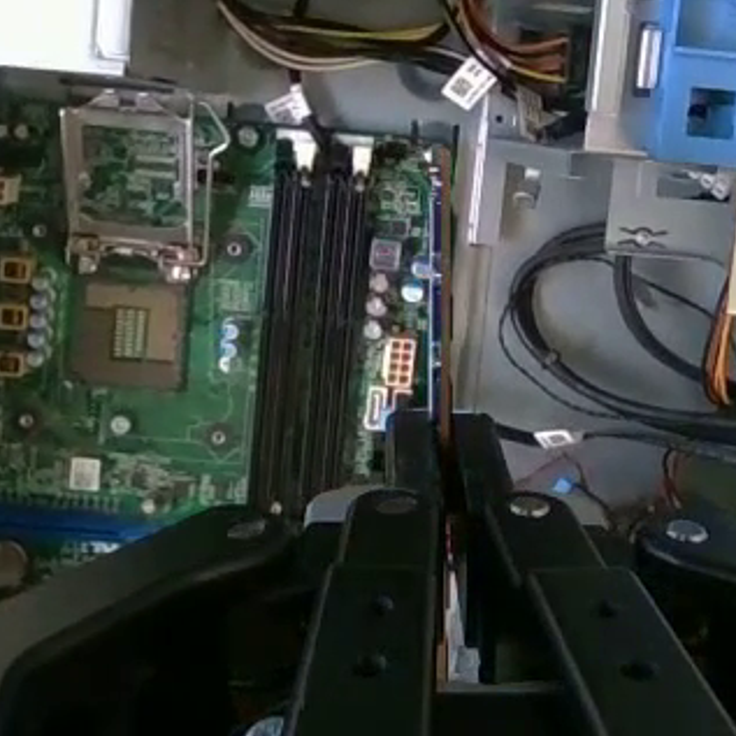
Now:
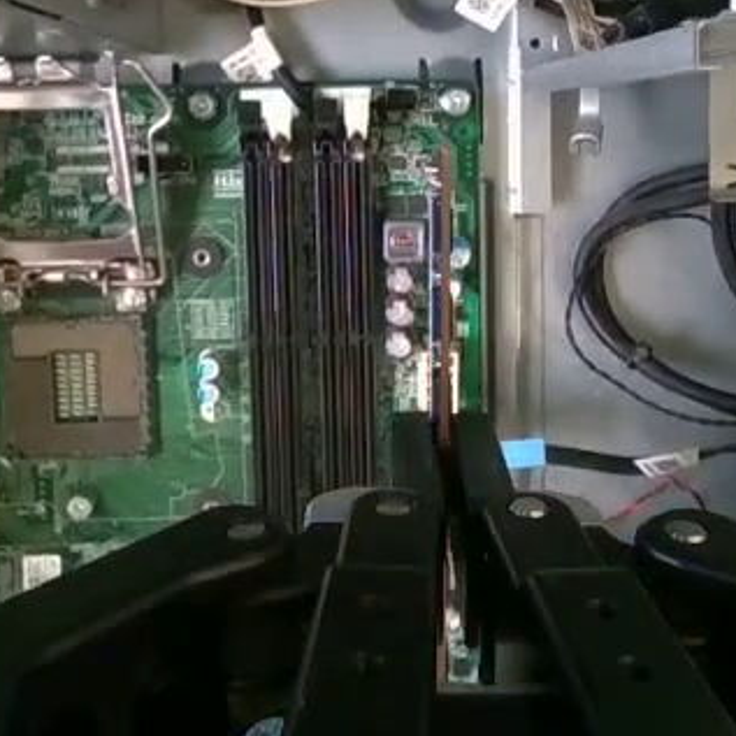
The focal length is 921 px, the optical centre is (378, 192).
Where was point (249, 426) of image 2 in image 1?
[255, 379]
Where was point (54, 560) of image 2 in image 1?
[95, 463]
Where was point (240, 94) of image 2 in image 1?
[277, 131]
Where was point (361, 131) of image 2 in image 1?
[363, 170]
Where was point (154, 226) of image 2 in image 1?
[203, 222]
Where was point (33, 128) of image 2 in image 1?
[121, 139]
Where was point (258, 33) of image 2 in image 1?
[296, 88]
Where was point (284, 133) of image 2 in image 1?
[307, 165]
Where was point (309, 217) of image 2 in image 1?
[318, 228]
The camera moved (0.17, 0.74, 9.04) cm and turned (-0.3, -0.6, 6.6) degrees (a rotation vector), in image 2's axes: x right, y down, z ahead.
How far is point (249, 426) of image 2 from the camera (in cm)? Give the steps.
In image 1: (255, 379)
Lens distortion: small
Without the rotation = (255, 379) rotated by (0.3, 0.6, -6.6) degrees = (287, 386)
Shift in y = 386 - 426 = -40 px
Pixels from centre = 386 - 192 = 194 px
Depth = (focal length * move down - pixels from centre * move ahead) / shift = (921 * 0.74 - 194 * 9.04) / (-40) = (681.54 - 1753.76) / (-40) = -1072.22 / (-40) = 26.8 cm
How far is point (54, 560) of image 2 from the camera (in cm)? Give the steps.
In image 1: (95, 463)
Lens distortion: small
Without the rotation = (95, 463) rotated by (0.3, 0.6, -6.6) degrees = (138, 487)
Shift in x = 138 - 54 = 84 px
Pixels from centre = 138 - 378 = -240 px
Depth = (focal length * move right - pixels from centre * move ahead) / shift = (921 * 0.17 - (-240) * 9.04) / 84 = (156.57 - (-2169.6)) / 84 = 2326.17 / 84 = 27.7 cm
